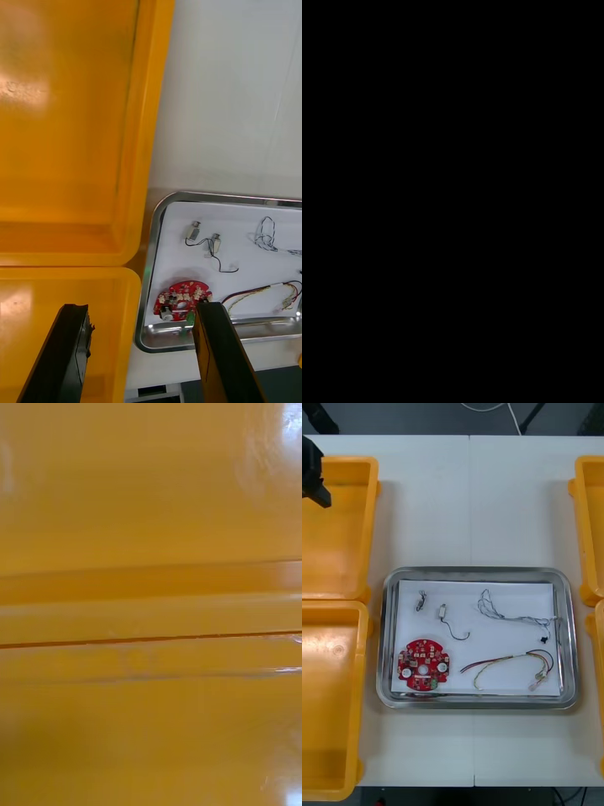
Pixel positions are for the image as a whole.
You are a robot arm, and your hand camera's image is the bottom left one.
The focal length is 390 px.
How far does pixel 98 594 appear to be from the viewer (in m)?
0.153

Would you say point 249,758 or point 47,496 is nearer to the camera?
point 47,496

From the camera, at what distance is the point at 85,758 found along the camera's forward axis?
224 millimetres

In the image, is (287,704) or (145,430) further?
(287,704)

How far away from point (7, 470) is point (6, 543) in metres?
0.035

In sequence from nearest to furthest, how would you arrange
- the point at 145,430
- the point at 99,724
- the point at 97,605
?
the point at 97,605 < the point at 145,430 < the point at 99,724

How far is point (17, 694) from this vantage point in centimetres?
21.6

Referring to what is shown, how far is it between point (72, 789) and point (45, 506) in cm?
16.5

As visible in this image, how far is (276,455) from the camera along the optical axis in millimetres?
197

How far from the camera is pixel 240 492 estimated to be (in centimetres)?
20.0

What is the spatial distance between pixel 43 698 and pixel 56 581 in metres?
0.072

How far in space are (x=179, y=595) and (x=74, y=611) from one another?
38 mm

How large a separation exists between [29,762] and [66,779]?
0.025m

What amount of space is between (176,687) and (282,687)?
59 mm

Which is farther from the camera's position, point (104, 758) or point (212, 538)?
point (104, 758)

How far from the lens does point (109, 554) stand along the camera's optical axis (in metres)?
0.204

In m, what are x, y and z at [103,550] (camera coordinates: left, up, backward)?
(0.025, 0.027, -0.204)

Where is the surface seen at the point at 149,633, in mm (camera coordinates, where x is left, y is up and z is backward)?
(0, -11, -142)

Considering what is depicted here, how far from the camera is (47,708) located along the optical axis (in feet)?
0.714

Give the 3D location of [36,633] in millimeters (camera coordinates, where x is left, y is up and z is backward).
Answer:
(43, -11, -143)

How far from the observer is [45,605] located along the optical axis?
143 millimetres

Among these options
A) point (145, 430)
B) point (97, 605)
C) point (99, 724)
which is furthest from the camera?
point (99, 724)

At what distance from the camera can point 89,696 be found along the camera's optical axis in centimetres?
21.7
